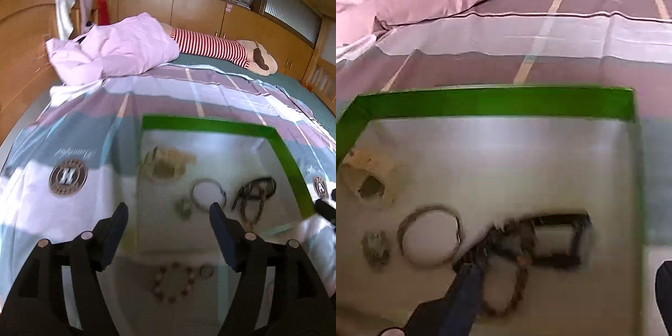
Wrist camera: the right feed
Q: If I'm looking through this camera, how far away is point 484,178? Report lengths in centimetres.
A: 31.2 centimetres
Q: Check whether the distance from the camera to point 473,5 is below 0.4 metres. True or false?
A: false
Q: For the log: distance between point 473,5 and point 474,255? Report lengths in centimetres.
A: 54.4 centimetres
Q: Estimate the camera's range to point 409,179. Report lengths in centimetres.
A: 33.0 centimetres
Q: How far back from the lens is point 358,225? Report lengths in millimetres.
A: 302 millimetres
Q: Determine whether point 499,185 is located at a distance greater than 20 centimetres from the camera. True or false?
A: true
